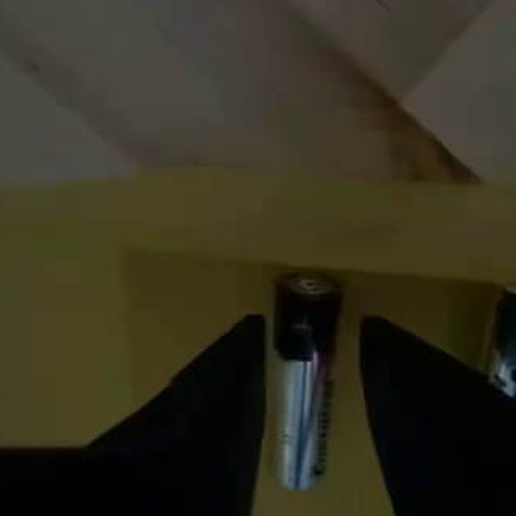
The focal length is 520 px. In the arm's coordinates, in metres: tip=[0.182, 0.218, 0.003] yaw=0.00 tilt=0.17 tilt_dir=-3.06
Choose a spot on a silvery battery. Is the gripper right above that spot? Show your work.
Silvery battery: pixel (303, 376)
Where the gripper would land: (316, 332)
Gap right in the picture: about -0.002 m
Gap up in the picture: about -0.006 m
Picture right, in the arm's axes = (cos(yaw), sin(yaw)) = (cos(0.00), sin(0.00)) = (1.000, 0.000)
Picture up, in the arm's axes = (-sin(yaw), cos(yaw)) = (0.000, 1.000)
Move = gap right * picture right + gap up * picture up = -0.002 * (1.000, 0.000) + (-0.006) * (0.000, 1.000) = (-0.002, -0.006) m
Goal = tip + move = (0.182, 0.218) + (-0.002, -0.006) = (0.180, 0.212) m
Length of the move = sqrt((-0.002)^2 + (-0.006)^2) = 0.006 m
Lined up (within 0.02 m)? 0.006 < 0.02, so yes
